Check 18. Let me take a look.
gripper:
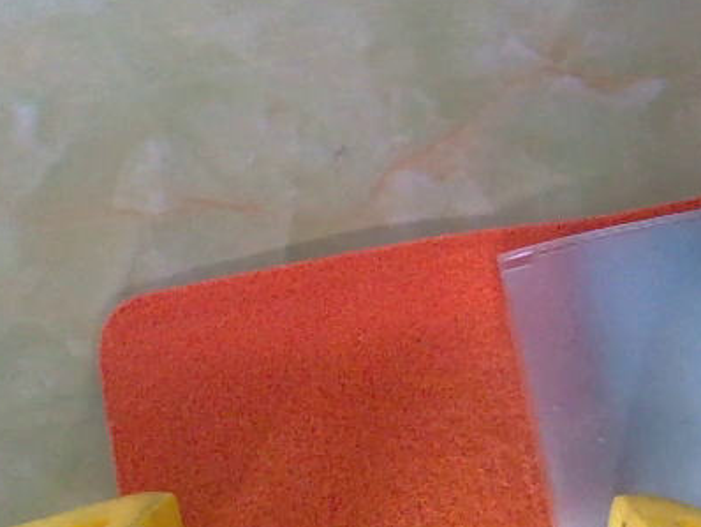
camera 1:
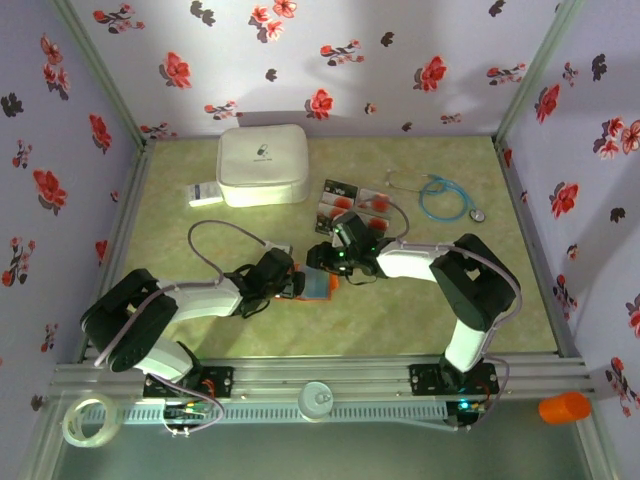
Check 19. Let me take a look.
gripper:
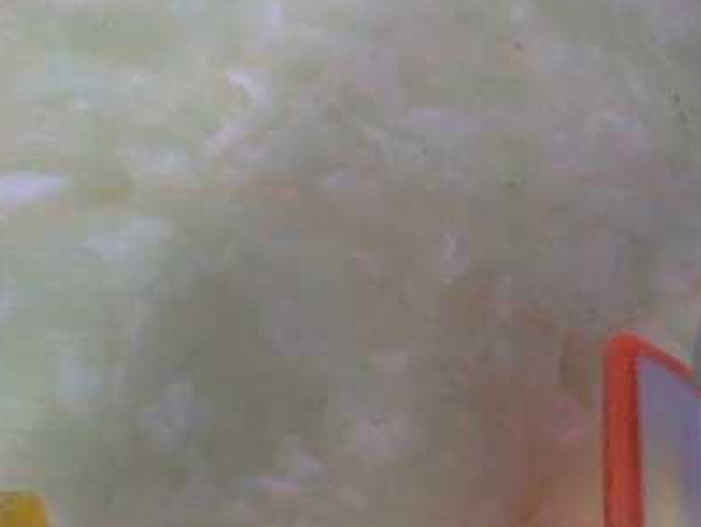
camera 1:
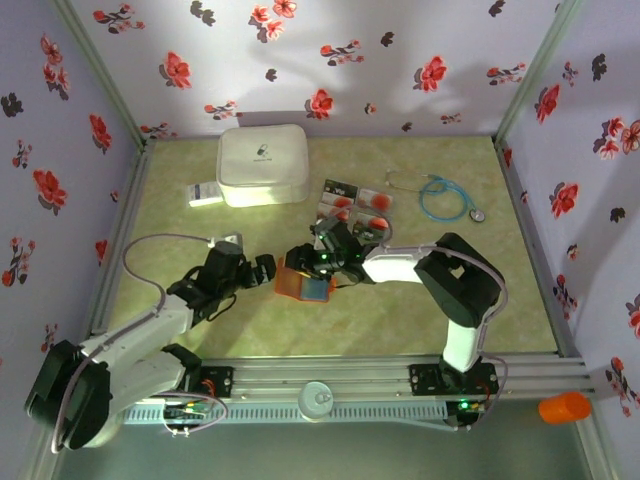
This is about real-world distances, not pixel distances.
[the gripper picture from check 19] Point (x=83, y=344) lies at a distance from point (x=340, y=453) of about 64 mm.
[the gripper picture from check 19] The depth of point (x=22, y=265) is 153 mm.
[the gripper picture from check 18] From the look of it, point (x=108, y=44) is 111 mm from the camera.
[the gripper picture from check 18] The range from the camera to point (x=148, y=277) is 104 mm.
